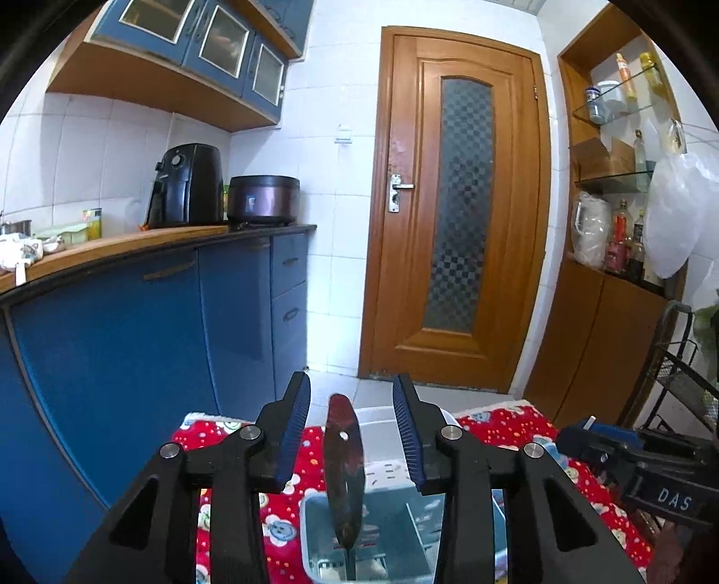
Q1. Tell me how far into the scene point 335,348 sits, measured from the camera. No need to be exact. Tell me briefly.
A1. The range from the camera to point 335,348 is 1.47 m.

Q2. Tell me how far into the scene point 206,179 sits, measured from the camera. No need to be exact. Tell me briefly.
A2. The range from the camera to point 206,179 is 0.73 m.

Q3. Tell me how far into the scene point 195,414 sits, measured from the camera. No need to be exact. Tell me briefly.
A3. The range from the camera to point 195,414 is 0.35 m.

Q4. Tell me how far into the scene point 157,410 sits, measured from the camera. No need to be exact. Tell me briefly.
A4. The range from the camera to point 157,410 is 0.46 m.

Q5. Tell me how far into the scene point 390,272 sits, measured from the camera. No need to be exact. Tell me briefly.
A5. The range from the camera to point 390,272 is 1.29 m.

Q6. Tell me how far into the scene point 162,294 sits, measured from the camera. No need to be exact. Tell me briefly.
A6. The range from the camera to point 162,294 is 0.47 m.

